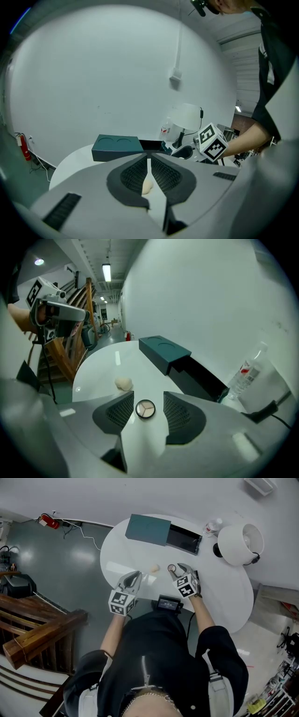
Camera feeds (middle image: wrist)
Query: What's the distance between the surface at x=138, y=406 and the surface at x=204, y=330? I need it in inches. Use a full sentence.
Result: The distance of the surface at x=138, y=406 from the surface at x=204, y=330 is about 16.0 in.
Query: Tell me the distance from the viewpoint to the compact near x=145, y=410. I need it in inches. Use a full sentence.
Result: Along the camera's viewing axis, the compact near x=145, y=410 is 5.8 in out.
Query: So how far away from us is the surface at x=147, y=314 in this picture? I need it in inches. Use a full sentence.
Result: The picture puts the surface at x=147, y=314 at a depth of 30.5 in.
Query: Please tell me the depth of the surface at x=114, y=390 as seen from the camera. I need it in inches. Use a full sentence.
Result: Measured from the camera, the surface at x=114, y=390 is 8.0 in away.
Query: From this vantage point, how far off is the surface at x=96, y=337? I need it in inches. Use a full sentence.
Result: The camera sees the surface at x=96, y=337 at a depth of 87.8 in.
Query: What's the distance from my viewpoint to the surface at x=204, y=330? I need it in inches. Use a full sentence.
Result: Looking through the camera, the surface at x=204, y=330 is about 10.7 in away.
